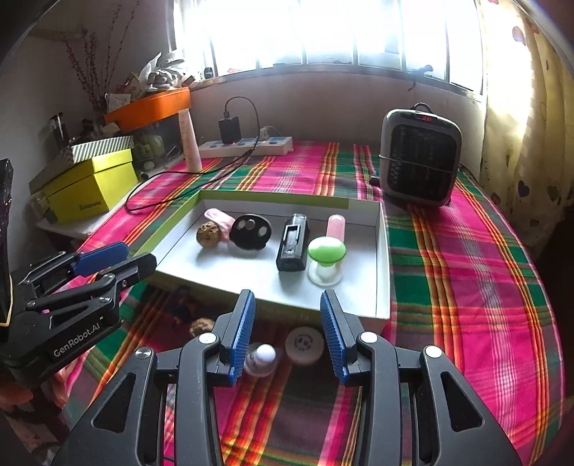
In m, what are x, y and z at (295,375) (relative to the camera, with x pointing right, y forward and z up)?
(0.007, 0.138, -0.096)

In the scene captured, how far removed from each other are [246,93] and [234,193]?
1.493ft

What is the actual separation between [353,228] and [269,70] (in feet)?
1.767

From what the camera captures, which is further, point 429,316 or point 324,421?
point 429,316

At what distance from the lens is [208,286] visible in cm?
16.1

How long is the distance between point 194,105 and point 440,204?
0.722 m

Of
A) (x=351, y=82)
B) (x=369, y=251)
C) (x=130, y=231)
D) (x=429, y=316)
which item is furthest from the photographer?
(x=351, y=82)

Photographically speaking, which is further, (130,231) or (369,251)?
(130,231)

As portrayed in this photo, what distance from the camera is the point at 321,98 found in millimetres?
505

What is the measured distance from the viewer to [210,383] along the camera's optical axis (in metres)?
0.062

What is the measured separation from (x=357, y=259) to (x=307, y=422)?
15.7 cm

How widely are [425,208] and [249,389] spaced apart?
1.030ft

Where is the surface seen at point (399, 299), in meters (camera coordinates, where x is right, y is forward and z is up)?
(0.103, 0.175, -0.053)

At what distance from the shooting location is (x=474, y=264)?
18.7 centimetres

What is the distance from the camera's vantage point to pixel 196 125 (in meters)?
0.622

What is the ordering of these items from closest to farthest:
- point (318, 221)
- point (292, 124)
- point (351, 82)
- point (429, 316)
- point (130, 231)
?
point (429, 316) → point (318, 221) → point (130, 231) → point (351, 82) → point (292, 124)

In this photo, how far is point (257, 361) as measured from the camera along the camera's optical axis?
0.130 meters

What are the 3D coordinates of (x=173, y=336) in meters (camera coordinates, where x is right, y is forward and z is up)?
(-0.098, 0.164, -0.085)

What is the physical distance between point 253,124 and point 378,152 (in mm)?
370

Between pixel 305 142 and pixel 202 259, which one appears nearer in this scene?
pixel 202 259

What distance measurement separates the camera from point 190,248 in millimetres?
250

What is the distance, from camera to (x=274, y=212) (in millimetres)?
279

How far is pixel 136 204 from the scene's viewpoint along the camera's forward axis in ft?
1.204
